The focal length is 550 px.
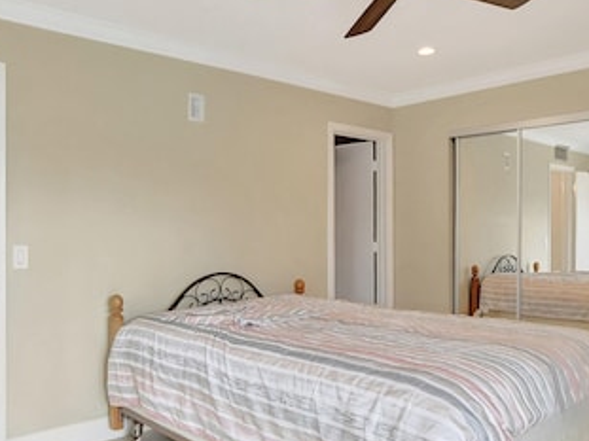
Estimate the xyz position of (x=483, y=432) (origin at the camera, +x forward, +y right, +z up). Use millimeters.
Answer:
(1903, 626, -714)

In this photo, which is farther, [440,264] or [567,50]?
[440,264]

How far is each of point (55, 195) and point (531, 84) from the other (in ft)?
12.5

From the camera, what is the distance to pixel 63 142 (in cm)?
330

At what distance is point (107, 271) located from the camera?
3491mm

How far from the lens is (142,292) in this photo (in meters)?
3.67

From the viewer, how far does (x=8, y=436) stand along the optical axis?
3.03 metres

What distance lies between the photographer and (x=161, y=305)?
12.3ft

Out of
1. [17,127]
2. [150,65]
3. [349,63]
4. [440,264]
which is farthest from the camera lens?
[440,264]

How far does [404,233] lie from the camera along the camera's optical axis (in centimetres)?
552

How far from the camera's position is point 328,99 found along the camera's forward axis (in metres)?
5.01

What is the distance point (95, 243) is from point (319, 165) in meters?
2.19

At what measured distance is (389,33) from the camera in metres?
3.82

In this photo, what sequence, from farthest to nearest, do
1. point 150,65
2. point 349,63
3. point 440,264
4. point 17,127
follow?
1. point 440,264
2. point 349,63
3. point 150,65
4. point 17,127

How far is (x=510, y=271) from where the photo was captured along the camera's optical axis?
193 inches

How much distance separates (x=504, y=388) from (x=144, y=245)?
95.8 inches

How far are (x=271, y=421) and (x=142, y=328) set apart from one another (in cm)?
116

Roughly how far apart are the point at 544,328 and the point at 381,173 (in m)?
2.80

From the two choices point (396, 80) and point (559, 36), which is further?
point (396, 80)

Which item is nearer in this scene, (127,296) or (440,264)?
(127,296)

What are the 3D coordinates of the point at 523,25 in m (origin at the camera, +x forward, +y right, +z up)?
(3.76, 1.46, 1.25)

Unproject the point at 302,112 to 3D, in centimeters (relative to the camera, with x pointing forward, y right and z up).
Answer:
(479, 4, 92)

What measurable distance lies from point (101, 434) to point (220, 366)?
1.36 meters
